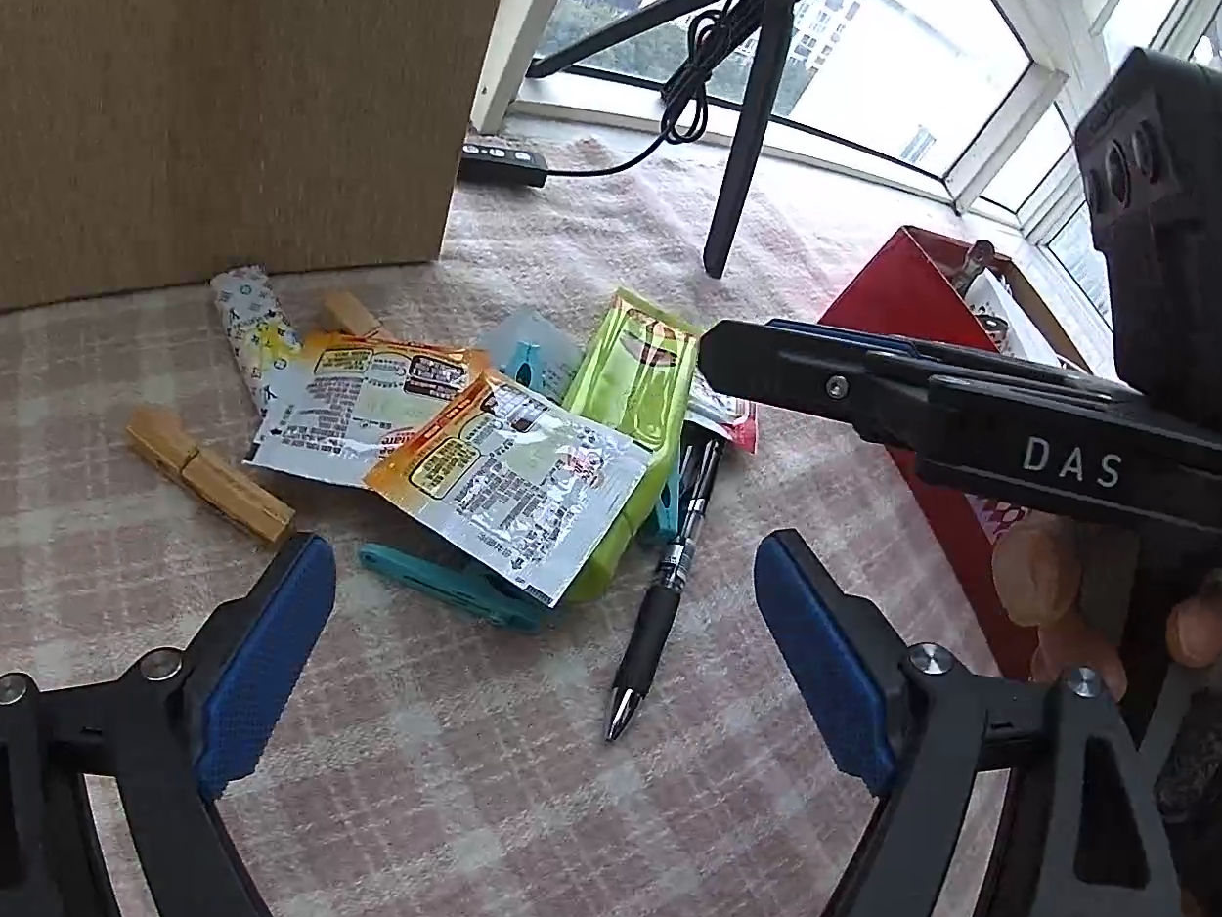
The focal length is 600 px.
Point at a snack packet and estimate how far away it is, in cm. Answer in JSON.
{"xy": [519, 482], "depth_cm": 15.5}
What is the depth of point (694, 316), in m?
0.292
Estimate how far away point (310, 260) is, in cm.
21.6
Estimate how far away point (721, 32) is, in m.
0.274
